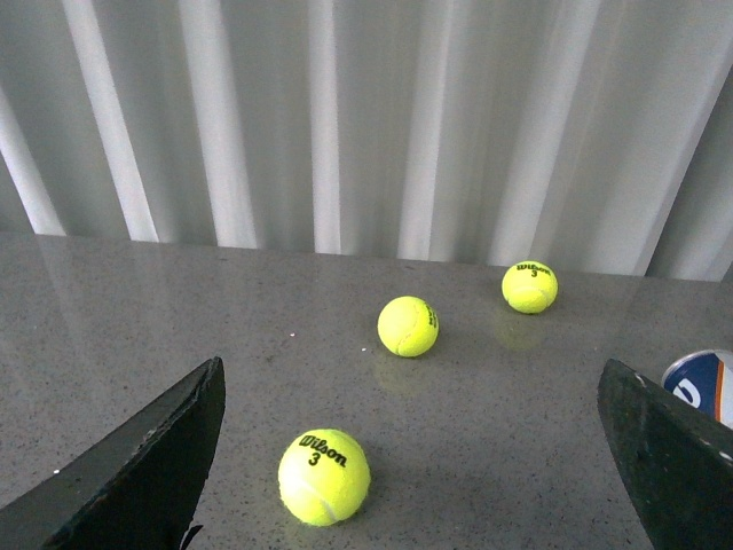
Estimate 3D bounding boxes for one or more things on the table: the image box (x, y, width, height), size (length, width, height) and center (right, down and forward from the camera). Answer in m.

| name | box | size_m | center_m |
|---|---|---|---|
| yellow tennis ball | [278, 429, 93, 97] | [0.064, 0.049, 0.062] | [-0.031, 0.158, 0.338] |

